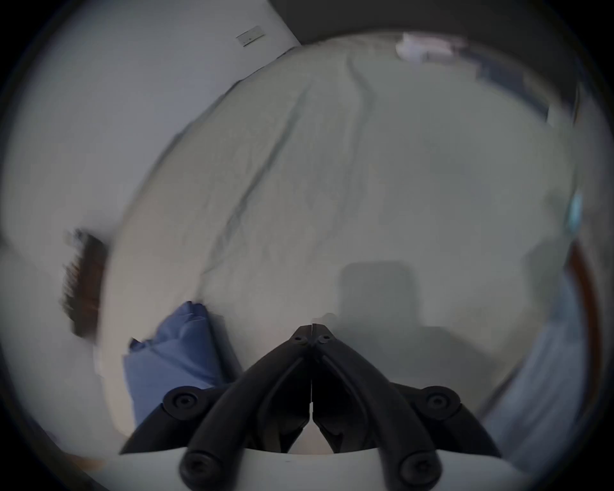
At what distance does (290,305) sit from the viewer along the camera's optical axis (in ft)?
0.47

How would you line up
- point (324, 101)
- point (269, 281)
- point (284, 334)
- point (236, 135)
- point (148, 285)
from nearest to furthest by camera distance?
point (284, 334)
point (269, 281)
point (148, 285)
point (324, 101)
point (236, 135)

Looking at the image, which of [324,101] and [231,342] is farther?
[324,101]

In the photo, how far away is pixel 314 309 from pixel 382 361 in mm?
64

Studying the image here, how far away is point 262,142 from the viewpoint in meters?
0.27

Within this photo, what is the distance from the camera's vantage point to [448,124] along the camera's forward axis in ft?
0.53

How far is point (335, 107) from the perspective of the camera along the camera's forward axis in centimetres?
25.1

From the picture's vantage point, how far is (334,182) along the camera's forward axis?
0.590ft

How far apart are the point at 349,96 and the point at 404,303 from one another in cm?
35.1

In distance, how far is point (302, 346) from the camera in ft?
0.26

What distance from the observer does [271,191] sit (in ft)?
0.68

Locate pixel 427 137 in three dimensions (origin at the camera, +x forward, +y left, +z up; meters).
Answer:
(0.164, -0.145, 0.132)

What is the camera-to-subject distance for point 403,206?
14.3 cm

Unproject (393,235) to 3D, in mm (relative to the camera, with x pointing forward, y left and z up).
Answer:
(137, -70, 9)

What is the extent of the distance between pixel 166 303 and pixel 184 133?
93.4cm

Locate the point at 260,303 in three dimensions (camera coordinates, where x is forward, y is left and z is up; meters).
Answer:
(0.152, 0.041, -0.050)

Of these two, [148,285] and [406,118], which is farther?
[148,285]

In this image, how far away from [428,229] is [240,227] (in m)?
0.19

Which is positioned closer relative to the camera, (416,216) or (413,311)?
(413,311)

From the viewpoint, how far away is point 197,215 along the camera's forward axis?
24.9 cm

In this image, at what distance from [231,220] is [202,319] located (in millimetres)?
120

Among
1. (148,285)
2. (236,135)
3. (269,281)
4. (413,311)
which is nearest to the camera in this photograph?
(413,311)

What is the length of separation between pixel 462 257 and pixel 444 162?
0.351ft
